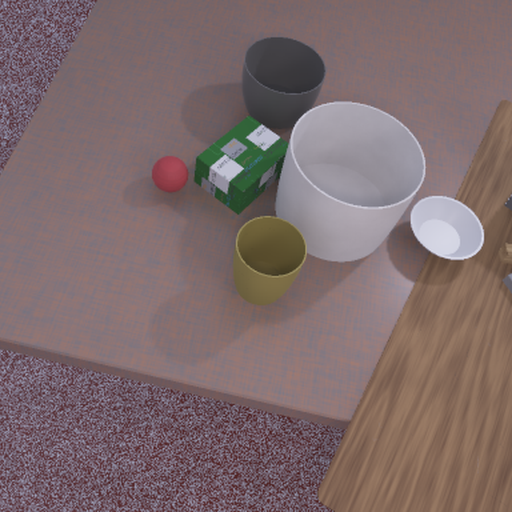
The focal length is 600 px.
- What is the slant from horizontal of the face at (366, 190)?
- 1 degree.
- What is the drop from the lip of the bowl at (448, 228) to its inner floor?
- 2.1 cm.
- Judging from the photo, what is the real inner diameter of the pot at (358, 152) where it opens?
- 13.6 cm.
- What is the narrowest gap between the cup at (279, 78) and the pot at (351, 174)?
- 5.2 cm.
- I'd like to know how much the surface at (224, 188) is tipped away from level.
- 89 degrees.
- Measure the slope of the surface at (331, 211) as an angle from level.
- 90 degrees.
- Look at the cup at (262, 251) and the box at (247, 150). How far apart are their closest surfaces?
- 5.5 cm.
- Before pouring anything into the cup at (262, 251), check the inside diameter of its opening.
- 6.5 cm.
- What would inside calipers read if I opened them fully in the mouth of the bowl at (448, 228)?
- 8.0 cm.
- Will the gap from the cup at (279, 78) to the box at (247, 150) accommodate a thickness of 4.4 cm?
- Nope.
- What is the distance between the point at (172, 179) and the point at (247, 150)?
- 9.0 cm.
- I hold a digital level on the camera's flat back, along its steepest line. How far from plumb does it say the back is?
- 57 degrees.
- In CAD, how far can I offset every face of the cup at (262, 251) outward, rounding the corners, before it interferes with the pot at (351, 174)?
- 2.8 cm.
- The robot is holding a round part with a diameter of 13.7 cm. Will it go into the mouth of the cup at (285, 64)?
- Nope.
